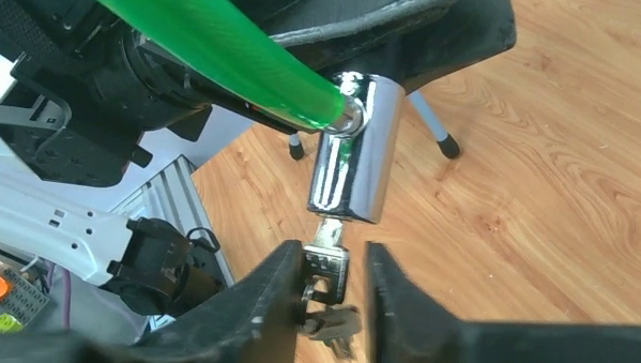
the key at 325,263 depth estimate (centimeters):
12.5
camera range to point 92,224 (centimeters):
44.8
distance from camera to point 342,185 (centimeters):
12.2
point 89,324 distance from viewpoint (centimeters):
66.5
